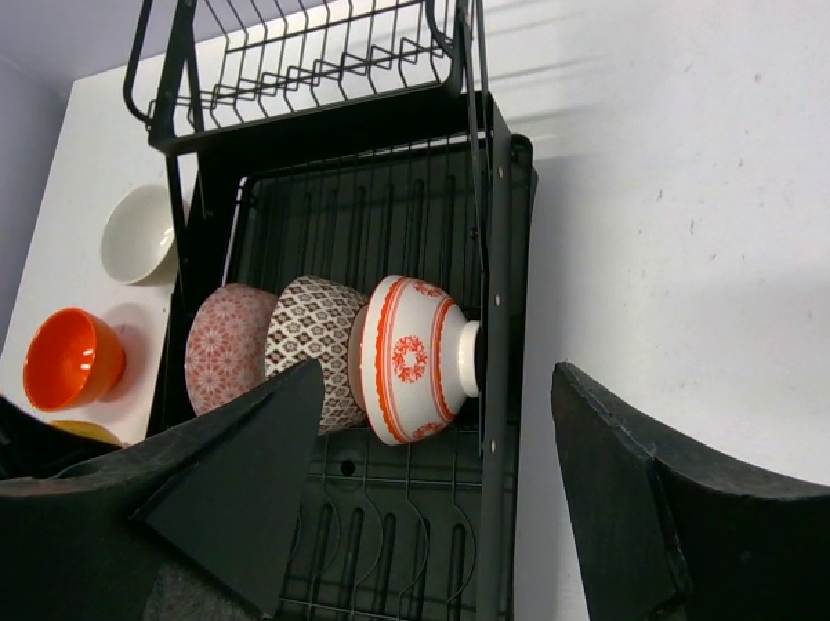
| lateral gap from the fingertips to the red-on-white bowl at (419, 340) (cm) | left: 1.6 |
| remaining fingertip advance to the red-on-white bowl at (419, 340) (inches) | 4.3 |
